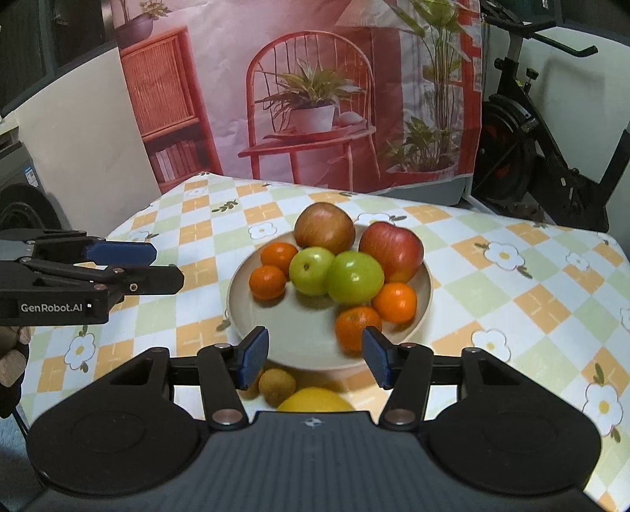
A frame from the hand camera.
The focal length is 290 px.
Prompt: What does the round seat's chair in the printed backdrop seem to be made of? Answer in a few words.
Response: Red-painted wood, it seems

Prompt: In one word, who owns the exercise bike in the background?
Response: Unknown

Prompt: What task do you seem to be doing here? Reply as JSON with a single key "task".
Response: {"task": "picking up or arranging fruit on and around a plate"}

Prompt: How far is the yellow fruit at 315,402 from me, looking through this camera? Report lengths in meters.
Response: 0.161 meters.

